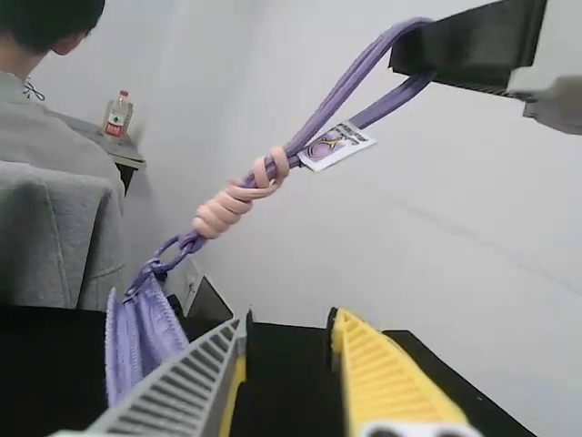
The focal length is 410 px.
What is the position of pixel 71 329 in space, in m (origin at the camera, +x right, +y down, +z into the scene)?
(-0.227, 0.123, 0.449)

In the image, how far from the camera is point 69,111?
5.799 ft

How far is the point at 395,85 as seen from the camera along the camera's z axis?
97.7 centimetres

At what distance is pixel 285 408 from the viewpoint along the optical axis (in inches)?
18.07

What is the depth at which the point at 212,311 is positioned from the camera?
4.829 ft

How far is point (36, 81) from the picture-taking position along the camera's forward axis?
5.508 feet

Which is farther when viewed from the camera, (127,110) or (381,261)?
(127,110)

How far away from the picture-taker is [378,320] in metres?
0.870

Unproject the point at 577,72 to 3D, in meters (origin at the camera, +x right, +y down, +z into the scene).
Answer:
(0.100, -0.048, 0.139)

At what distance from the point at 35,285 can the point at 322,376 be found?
1.205 feet

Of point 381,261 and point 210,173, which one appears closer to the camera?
point 381,261

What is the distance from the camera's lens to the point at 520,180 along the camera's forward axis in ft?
2.259

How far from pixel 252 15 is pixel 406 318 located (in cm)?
144.0

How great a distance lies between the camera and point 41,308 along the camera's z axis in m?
0.465

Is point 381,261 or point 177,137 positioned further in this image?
point 177,137

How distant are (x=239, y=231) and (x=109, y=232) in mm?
938

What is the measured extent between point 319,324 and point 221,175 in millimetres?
857

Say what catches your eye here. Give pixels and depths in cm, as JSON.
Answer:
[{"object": "tag", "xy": [334, 145], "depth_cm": 20.4}, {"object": "pink coil", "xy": [232, 200], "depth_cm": 25.0}]
